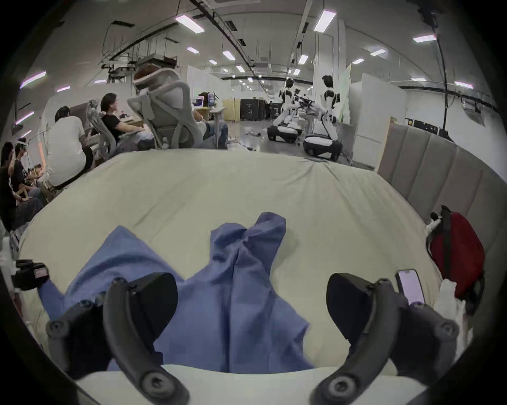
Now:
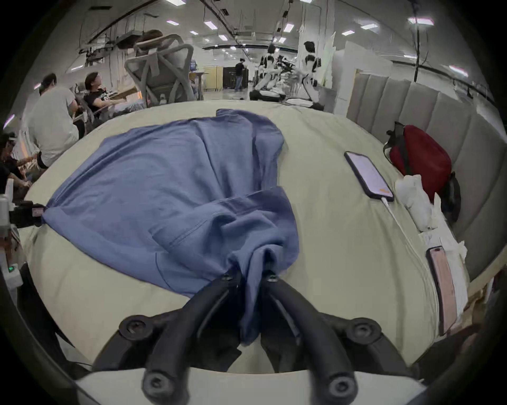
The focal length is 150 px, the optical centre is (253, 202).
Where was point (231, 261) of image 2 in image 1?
out of view
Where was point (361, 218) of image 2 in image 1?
out of view
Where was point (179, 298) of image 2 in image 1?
out of view
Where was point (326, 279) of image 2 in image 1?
out of view
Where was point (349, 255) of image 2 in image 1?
out of view
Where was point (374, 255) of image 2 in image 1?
out of view
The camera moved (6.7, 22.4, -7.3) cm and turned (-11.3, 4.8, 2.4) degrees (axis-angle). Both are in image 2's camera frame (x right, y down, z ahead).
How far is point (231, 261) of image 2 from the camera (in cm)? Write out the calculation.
Match in image 1: out of view, so can't triangulate
Depth ≈ 11.0 cm
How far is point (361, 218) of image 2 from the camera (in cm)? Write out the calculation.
Match in image 1: out of view, so can't triangulate
Depth ≈ 18.3 cm
